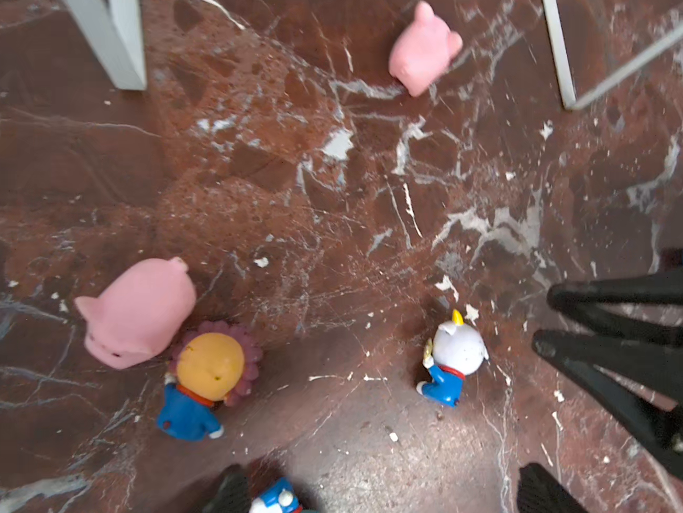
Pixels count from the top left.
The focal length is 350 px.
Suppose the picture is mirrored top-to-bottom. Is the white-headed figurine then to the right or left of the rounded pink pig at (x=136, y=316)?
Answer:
right
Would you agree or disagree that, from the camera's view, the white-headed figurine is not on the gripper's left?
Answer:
agree
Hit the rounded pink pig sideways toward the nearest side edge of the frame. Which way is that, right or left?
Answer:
left
